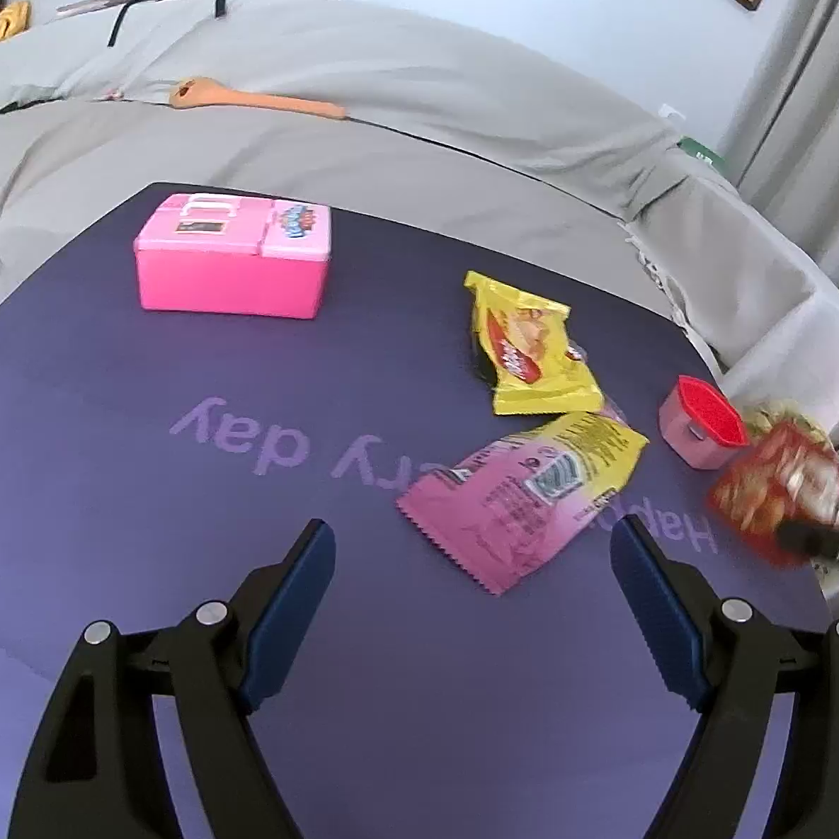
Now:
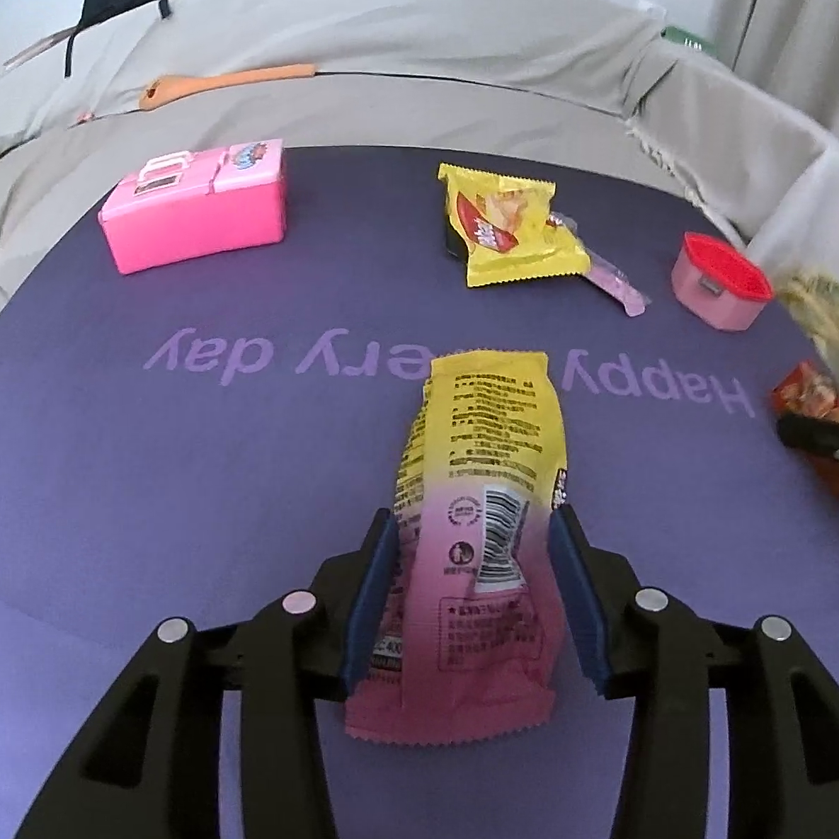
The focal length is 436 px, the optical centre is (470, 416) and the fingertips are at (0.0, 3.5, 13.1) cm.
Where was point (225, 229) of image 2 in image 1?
[261, 293]
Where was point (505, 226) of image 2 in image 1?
[528, 352]
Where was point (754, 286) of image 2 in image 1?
[731, 432]
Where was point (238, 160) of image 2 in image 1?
[287, 224]
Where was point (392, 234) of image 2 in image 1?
[420, 338]
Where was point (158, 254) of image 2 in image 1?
[187, 300]
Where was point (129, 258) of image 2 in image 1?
[156, 295]
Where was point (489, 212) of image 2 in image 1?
[511, 332]
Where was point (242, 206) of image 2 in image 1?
[285, 276]
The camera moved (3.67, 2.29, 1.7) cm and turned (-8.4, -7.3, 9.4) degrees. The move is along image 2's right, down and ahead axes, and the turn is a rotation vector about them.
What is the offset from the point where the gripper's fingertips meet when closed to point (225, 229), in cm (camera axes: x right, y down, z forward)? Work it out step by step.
Same point in image 1: (261, 293)
Lens distortion: too large to triangulate
Depth by eye ≈ 19.6 cm
Right of the camera ≈ -13.5 cm
Down from the camera ≈ -10.3 cm
Offset = (right, down, depth) - fingertips = (-13.5, -10.3, 19.6) - (0.0, 3.5, 13.1) = (-13.5, -13.8, 6.5) cm
Between the fingers? no
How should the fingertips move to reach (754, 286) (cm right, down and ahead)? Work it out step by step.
Same point in image 1: (731, 432)
Lens distortion: too large to triangulate
Depth by eye ≈ 24.3 cm
Right of the camera ≈ 19.5 cm
Down from the camera ≈ -8.9 cm
Offset = (right, down, depth) - fingertips = (19.5, -8.9, 24.3) - (0.0, 3.5, 13.1) = (19.5, -12.4, 11.2) cm
Between the fingers? no
